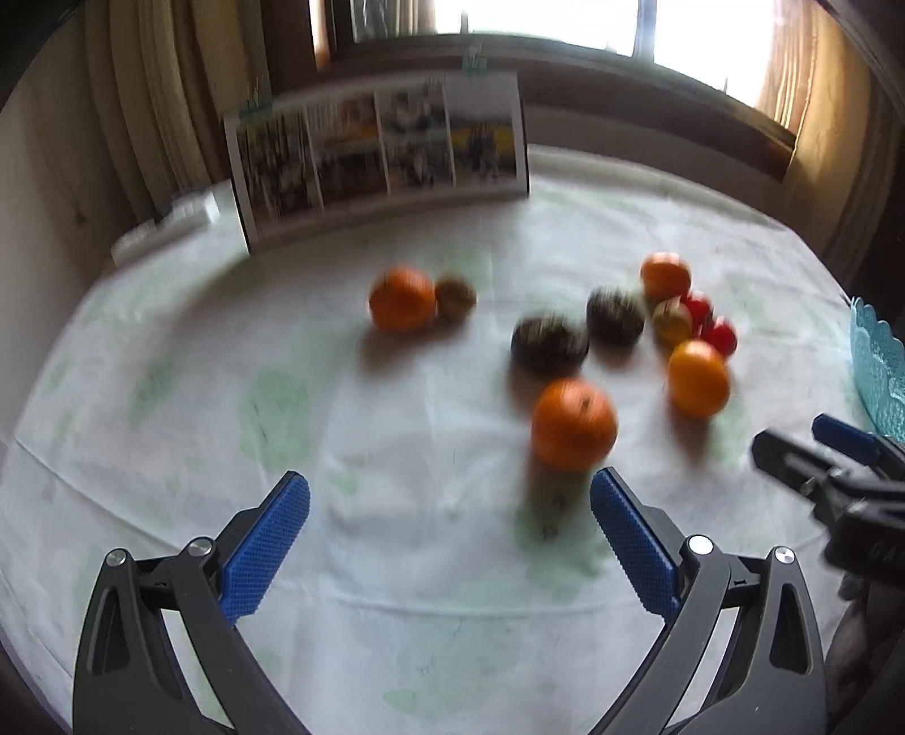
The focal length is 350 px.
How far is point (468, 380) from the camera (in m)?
0.183
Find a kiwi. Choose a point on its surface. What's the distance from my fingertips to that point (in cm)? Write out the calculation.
Where the fingertips would meet: at (448, 464), depth ≈ 13.1 cm
Kiwi: at (455, 296), depth ≈ 20.2 cm
Forward = object depth - fingertip depth = 20.2 - 13.1 = 7.1 cm
Right of the fingertips ≈ 0.4 cm
Down from the fingertips ≈ -8.0 cm
Total distance = √(forward² + right² + down²) = √(7.1² + 0.4² + (-8.0)²) = 10.7 cm
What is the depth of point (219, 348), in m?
0.203
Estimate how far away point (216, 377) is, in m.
0.187
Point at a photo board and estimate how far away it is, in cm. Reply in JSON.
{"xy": [379, 164], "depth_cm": 27.6}
